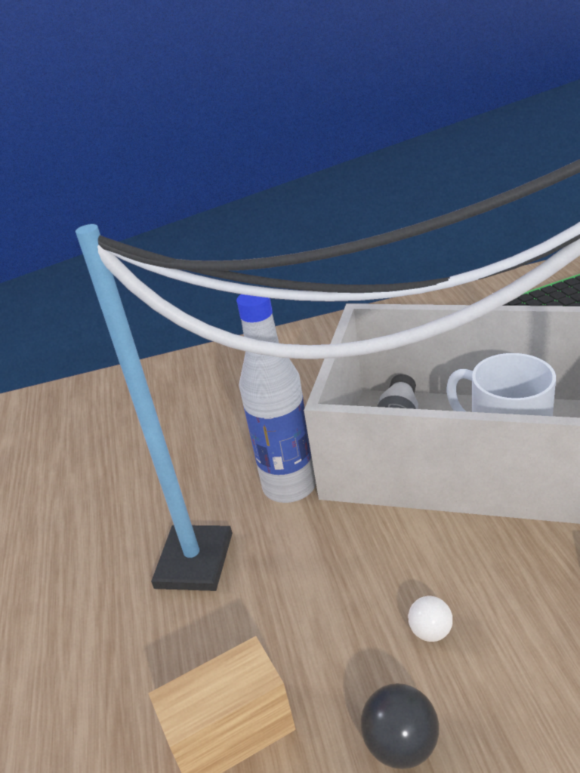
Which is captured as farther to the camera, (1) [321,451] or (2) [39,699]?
(1) [321,451]

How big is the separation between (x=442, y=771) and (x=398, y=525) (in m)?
0.242

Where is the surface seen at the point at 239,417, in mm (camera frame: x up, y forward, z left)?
(-39, 907, 62)

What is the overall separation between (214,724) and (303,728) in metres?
0.087

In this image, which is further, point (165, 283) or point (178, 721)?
point (165, 283)

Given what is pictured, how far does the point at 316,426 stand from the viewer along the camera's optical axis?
712 millimetres

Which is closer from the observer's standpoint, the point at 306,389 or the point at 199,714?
the point at 199,714

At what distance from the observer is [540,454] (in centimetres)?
66.1

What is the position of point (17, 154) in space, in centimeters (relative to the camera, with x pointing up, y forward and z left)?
(96.1, 304.2, 112.7)

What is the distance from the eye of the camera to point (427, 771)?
534mm

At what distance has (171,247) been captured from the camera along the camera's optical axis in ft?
10.790

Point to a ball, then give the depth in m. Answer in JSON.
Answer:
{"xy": [430, 618], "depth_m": 0.599}

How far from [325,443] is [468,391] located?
0.236m

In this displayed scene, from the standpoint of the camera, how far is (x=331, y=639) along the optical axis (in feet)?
2.082

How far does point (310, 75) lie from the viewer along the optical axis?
11.643ft

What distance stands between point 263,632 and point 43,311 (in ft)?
8.406

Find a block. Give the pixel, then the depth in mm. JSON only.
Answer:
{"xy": [223, 709], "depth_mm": 526}

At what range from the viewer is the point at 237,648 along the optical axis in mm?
566

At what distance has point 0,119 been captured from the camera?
2951 mm
